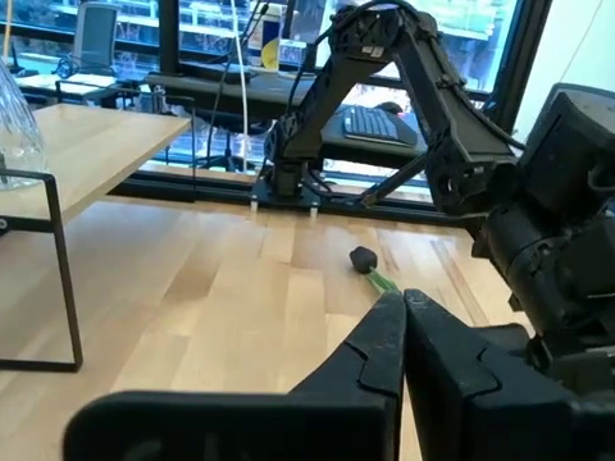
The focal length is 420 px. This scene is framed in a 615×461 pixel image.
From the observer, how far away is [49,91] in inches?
69.93

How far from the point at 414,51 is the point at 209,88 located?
78.2 centimetres

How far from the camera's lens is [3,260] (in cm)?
53.4

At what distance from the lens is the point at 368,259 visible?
0.589 meters

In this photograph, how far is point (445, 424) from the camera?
65 millimetres

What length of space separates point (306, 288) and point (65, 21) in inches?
120.66

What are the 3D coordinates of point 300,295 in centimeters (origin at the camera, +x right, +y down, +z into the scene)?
(-0.8, 8.2, 52.8)

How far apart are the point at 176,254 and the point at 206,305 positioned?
0.127 meters

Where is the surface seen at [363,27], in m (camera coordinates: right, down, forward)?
(0.063, -0.226, 0.458)

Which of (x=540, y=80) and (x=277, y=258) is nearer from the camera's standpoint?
(x=277, y=258)

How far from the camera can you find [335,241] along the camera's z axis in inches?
26.58

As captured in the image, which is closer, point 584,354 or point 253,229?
point 584,354

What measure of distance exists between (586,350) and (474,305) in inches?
13.51

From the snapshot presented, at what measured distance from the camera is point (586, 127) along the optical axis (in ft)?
0.778

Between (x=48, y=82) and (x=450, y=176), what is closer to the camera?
(x=450, y=176)

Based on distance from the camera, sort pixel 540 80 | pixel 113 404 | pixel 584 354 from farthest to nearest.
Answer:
pixel 540 80 > pixel 584 354 > pixel 113 404

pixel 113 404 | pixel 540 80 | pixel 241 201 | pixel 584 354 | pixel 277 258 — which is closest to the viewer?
pixel 113 404

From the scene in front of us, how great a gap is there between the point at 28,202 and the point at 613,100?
3.081 meters

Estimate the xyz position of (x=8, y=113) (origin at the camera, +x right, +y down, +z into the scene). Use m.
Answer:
(-0.237, -0.093, 0.354)

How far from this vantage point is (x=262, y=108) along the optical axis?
106.1cm

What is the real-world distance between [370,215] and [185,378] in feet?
1.576

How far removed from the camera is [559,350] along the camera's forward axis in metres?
0.210

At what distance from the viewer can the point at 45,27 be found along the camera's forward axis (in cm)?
282.4
